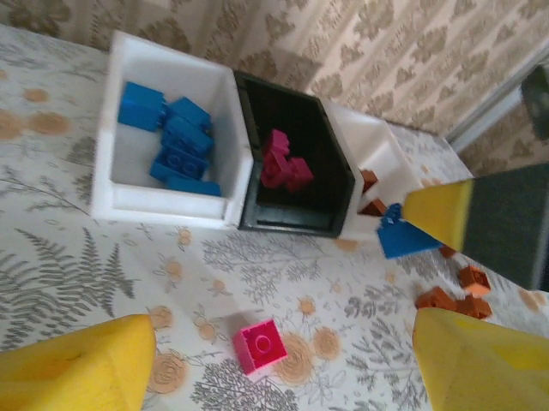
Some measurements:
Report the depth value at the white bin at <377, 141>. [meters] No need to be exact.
0.48 m
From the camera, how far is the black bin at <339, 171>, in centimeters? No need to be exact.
37 cm
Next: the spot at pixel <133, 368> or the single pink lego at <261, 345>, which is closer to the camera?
the spot at pixel <133, 368>
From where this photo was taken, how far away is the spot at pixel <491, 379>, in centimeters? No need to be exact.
6 cm
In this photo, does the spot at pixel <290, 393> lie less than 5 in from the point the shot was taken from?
nope
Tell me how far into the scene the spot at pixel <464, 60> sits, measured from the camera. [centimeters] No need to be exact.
63 cm
